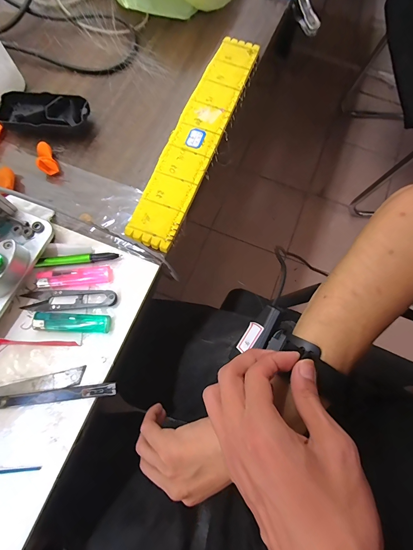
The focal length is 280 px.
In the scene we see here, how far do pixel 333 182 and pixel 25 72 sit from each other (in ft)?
3.402

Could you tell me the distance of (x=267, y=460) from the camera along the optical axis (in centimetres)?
15.2

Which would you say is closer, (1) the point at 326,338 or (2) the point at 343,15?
(1) the point at 326,338

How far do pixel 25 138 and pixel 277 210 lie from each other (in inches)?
35.16

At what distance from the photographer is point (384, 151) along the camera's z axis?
113.4 cm

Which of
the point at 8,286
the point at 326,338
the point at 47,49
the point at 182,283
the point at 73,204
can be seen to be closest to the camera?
the point at 326,338

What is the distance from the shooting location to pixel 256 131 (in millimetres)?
1122

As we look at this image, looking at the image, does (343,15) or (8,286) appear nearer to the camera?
(8,286)

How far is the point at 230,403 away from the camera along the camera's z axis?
0.187 metres

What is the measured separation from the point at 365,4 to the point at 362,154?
0.541 m

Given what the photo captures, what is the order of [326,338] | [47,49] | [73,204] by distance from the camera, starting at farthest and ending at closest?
1. [47,49]
2. [73,204]
3. [326,338]

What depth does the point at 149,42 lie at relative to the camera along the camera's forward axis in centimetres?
42.4

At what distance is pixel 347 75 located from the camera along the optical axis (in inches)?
48.62

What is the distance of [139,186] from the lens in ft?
1.174

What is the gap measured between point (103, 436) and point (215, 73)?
1.768ft

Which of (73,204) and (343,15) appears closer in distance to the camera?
(73,204)

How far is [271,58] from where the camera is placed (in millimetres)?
1161

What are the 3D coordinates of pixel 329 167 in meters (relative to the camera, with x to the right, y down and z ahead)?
(0.492, -0.429, 1.125)

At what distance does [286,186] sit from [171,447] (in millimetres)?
1052

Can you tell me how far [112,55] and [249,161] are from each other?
779mm

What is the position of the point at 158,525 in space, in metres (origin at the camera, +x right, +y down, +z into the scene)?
(-0.052, 0.273, 0.306)

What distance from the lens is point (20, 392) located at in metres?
0.276

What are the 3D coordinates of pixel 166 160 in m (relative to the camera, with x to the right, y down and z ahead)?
(-0.050, -0.145, 0.354)
